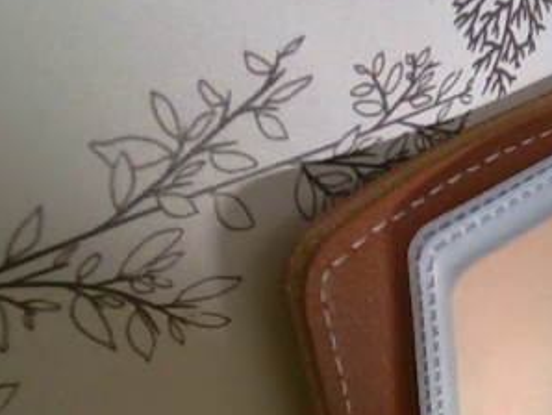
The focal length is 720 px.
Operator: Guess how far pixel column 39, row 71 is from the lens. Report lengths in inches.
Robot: 2.1 in
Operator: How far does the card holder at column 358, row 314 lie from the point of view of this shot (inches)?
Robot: 2.7 in
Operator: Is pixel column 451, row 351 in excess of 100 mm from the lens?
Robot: No
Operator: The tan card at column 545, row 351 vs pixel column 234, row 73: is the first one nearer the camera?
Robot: No
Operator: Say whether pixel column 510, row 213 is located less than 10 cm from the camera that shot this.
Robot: Yes
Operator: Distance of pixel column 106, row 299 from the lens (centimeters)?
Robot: 6.3 cm
